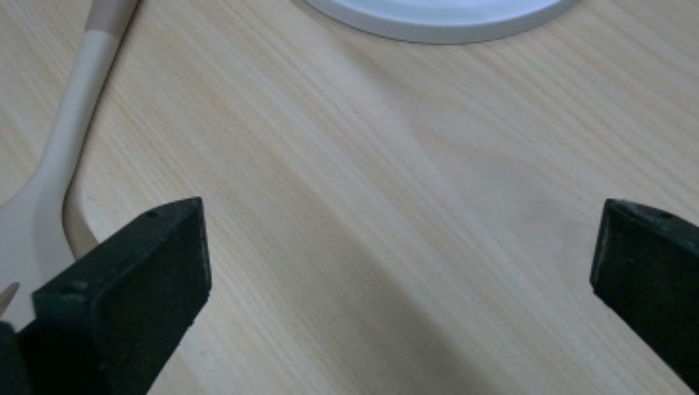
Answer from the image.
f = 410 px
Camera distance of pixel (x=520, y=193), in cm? Its depth is about 17.4cm.
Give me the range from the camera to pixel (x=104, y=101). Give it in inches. It's roughly 7.8in from the lens.
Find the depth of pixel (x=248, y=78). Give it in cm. Maybe 19.8cm.
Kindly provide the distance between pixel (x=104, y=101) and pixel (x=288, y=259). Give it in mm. 120mm or so.
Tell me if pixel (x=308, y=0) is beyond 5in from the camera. Yes.
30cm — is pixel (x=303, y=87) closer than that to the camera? Yes.
